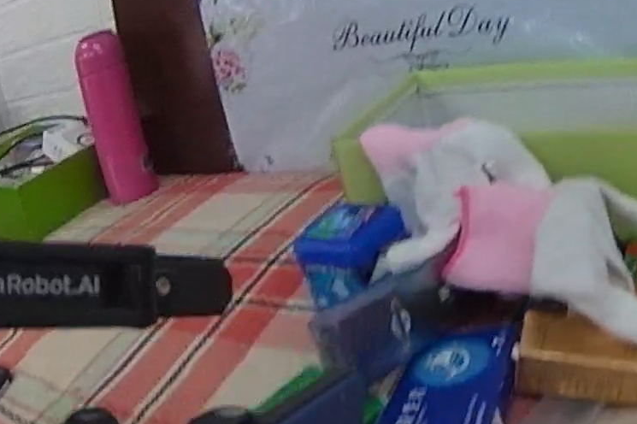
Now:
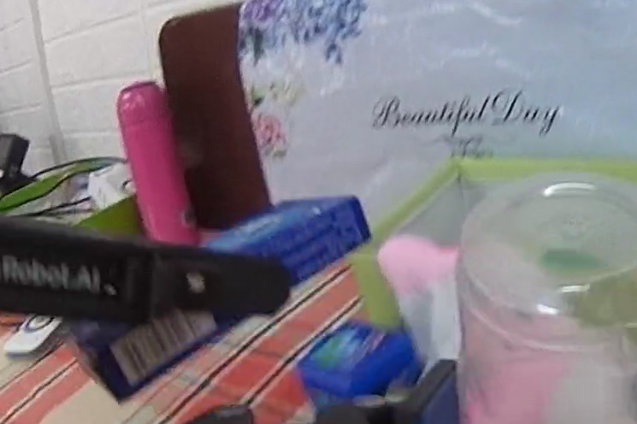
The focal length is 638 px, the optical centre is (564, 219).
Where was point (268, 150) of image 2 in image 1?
[227, 84]
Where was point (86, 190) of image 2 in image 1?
[40, 149]
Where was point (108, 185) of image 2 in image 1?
[63, 141]
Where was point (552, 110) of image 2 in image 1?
[504, 20]
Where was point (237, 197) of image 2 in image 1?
[195, 137]
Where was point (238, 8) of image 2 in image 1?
out of view
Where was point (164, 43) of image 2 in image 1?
out of view
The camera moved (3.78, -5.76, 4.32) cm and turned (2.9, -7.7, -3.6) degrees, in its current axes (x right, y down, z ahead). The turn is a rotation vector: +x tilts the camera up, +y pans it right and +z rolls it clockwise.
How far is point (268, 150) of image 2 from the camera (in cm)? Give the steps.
Match in image 1: (227, 84)
Lens distortion: too large to triangulate
Estimated depth: about 59.0 cm
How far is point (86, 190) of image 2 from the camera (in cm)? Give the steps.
Match in image 1: (40, 149)
Lens distortion: too large to triangulate
Estimated depth: about 65.5 cm
